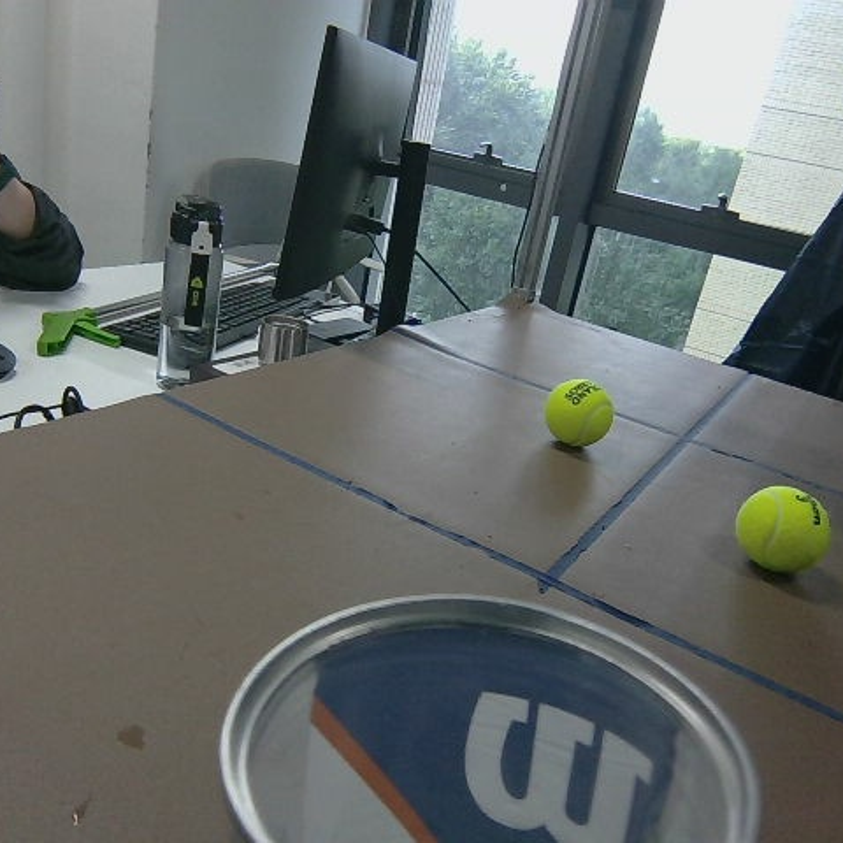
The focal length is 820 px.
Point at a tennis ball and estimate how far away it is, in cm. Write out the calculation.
Pixel: (782, 522)
Edges: (752, 559), (813, 498)
Apparent size = √((813 - 752)² + (559 - 498)²) = 86 px
True size ≈ 6.5 cm
Distance = focal length × true size / apparent size = 820 × 6.5 / 86 = 62.0 cm
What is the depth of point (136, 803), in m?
0.346
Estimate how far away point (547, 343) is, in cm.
118.3
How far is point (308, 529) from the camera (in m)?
0.578
